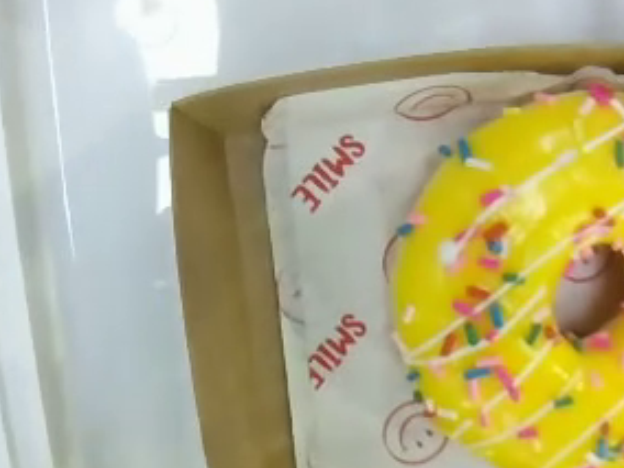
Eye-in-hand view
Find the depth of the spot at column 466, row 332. The camera is 16.5 cm from the spot at column 466, row 332.
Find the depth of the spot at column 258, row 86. The camera is 15.4 cm from the spot at column 258, row 86.
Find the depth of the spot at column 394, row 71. The camera is 16.0 cm from the spot at column 394, row 71.
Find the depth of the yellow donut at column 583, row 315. The camera is 18.4 cm from the yellow donut at column 583, row 315.
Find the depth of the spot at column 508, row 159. The camera is 16.2 cm from the spot at column 508, row 159.
